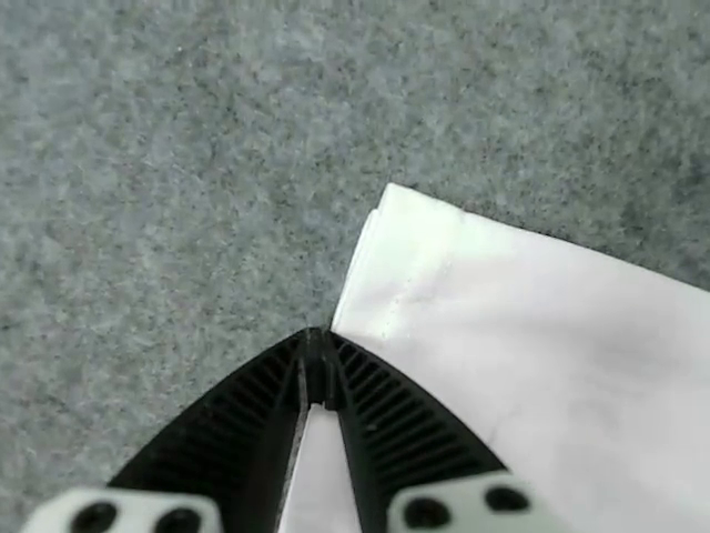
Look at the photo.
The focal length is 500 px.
**Question:** Less than 0.08 m between the lens and the spot at (216, 52)?
(a) No (b) Yes
**Answer:** (a)

**Question:** Less than 0.12 m between the lens and the spot at (463, 470)?
(a) Yes (b) No
**Answer:** (a)

**Question:** Less than 0.042 m between the lens and the spot at (171, 466)?
(a) Yes (b) No
**Answer:** (b)

